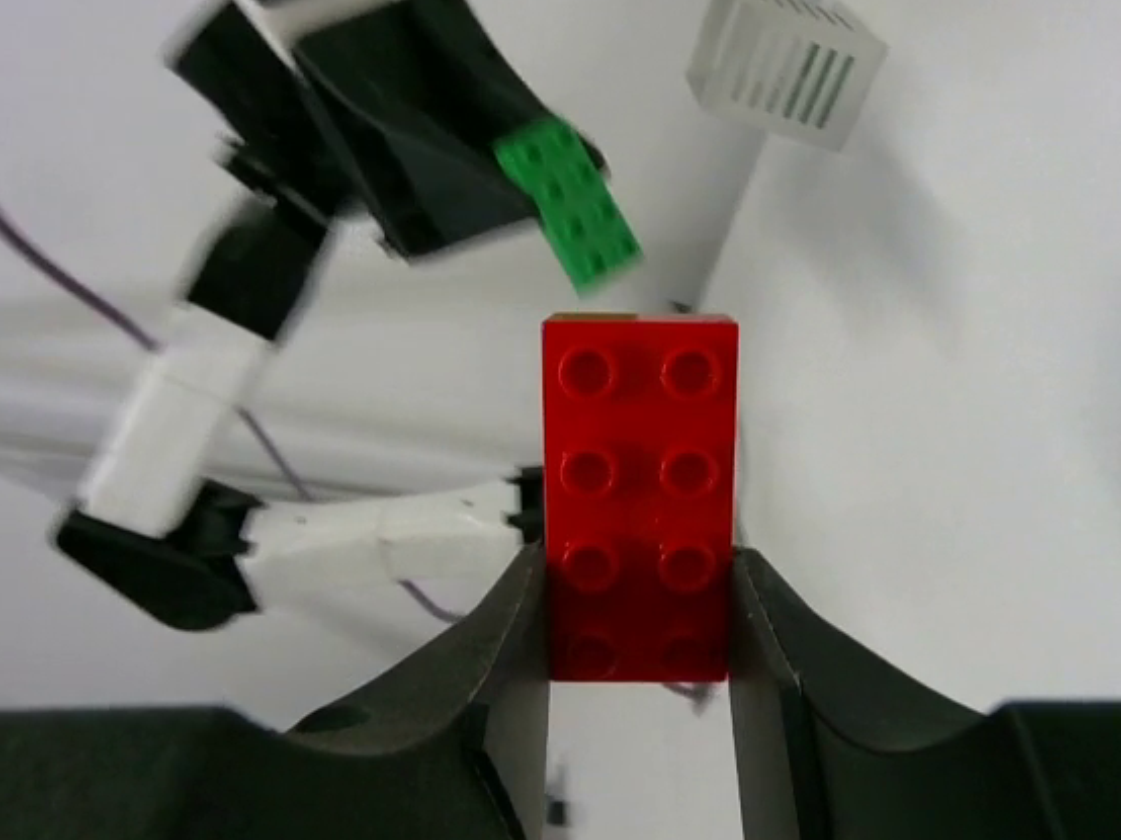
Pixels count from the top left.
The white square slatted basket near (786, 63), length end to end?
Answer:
around 12.4 centimetres
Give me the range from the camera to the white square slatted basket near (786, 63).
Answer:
around 51.9 centimetres
